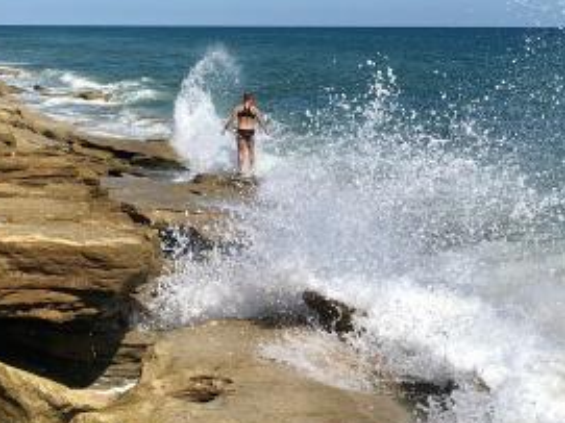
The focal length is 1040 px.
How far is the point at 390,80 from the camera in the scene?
54.2 m

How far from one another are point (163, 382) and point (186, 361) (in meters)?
0.55

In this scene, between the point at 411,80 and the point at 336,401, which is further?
the point at 411,80

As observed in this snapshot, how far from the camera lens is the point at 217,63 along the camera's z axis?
6764 centimetres

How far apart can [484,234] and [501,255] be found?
4.76ft

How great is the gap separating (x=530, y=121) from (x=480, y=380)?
24.8 m

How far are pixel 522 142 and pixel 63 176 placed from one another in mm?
17223

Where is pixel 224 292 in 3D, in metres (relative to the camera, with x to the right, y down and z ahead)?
(-0.54, 0.74, 9.67)

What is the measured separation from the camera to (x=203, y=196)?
50.2 ft

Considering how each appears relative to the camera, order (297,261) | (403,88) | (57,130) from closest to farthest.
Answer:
1. (297,261)
2. (57,130)
3. (403,88)

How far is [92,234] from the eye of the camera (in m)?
7.64

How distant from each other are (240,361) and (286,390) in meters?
0.73

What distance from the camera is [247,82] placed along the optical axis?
5085 cm

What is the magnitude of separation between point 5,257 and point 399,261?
542 cm

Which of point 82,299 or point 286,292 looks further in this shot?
point 286,292

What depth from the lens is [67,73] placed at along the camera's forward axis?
5675cm

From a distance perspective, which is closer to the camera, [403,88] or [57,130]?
[57,130]

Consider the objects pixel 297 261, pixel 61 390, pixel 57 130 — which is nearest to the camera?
pixel 61 390

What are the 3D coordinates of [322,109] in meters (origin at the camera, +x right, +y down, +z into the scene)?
(1.36, -3.51, 35.63)

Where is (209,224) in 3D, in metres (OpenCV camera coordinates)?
(-0.83, 0.14, 11.89)

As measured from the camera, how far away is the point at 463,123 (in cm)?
3188

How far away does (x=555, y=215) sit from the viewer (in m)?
15.7

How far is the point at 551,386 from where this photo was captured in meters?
8.17
